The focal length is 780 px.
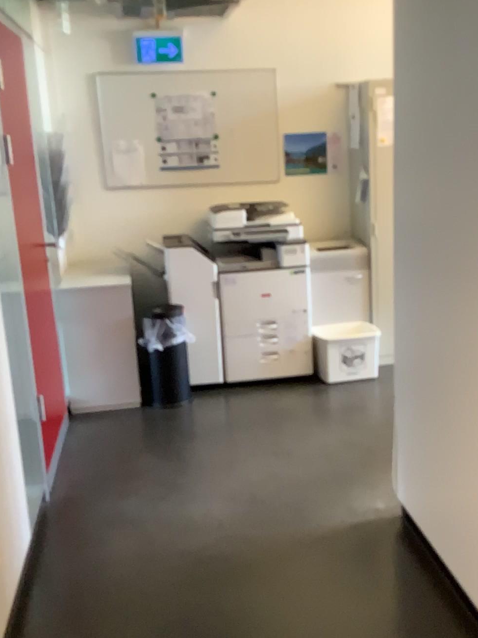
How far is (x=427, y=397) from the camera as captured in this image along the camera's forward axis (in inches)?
110

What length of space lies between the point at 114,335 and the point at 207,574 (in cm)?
206

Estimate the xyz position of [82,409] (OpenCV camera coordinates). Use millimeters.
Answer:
(-940, 542, 4720)

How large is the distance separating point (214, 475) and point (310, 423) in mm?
765

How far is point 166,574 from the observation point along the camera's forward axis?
9.54 ft

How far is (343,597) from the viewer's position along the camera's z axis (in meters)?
2.68

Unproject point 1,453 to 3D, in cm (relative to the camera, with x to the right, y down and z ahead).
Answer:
(-78, 44, 260)

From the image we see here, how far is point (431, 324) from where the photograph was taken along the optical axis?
2692mm

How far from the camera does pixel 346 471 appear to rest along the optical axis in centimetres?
367

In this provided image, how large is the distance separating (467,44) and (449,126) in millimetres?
268

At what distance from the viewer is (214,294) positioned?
192 inches

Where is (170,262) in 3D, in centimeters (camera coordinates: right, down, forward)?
(-43, -36, 492)

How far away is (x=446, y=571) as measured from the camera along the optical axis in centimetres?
275

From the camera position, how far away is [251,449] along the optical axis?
3978mm

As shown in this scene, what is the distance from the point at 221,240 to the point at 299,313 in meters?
0.68

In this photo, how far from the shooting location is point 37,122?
14.1ft

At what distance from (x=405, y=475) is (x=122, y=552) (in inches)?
46.0
